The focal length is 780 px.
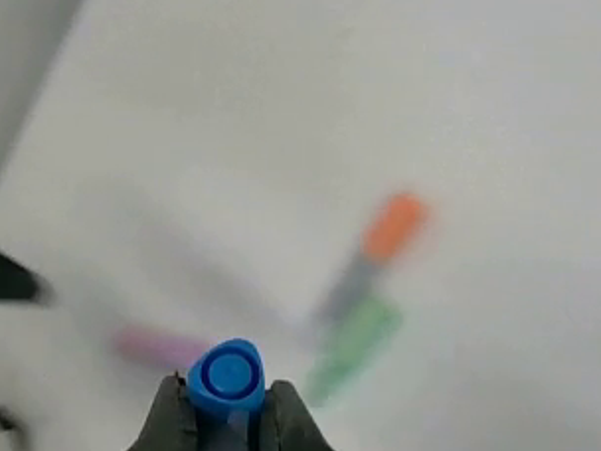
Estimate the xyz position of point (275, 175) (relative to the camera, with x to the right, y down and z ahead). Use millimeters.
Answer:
(-19, -37, 583)

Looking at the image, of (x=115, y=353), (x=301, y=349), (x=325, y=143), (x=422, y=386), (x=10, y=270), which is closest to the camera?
(x=10, y=270)

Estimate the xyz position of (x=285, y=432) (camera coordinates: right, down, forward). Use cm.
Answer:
(-0.2, 3.0, 11.2)

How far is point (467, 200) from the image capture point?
483mm

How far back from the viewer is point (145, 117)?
69.4 cm

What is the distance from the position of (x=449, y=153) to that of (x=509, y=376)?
14.6 cm

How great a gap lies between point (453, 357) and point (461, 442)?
4.9 centimetres

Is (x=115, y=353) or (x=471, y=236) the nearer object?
(x=471, y=236)

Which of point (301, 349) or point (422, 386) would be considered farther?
point (301, 349)

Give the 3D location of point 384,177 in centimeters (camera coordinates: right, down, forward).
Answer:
(5.5, -3.1, 52.4)

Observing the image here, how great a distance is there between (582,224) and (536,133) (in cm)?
6.4

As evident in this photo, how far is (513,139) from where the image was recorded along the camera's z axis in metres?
0.478

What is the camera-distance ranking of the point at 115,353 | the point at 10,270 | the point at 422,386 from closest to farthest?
the point at 10,270 → the point at 422,386 → the point at 115,353

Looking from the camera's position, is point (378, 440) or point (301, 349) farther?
point (301, 349)

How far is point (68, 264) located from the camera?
702mm

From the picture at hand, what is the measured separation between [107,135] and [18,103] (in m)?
0.236

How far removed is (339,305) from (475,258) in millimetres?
93

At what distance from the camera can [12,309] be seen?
28.97 inches

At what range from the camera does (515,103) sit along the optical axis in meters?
0.484

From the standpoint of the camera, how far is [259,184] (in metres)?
0.588

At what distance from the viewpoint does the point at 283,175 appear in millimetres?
577

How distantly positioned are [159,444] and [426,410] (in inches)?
14.72

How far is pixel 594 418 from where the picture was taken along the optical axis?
0.403 metres
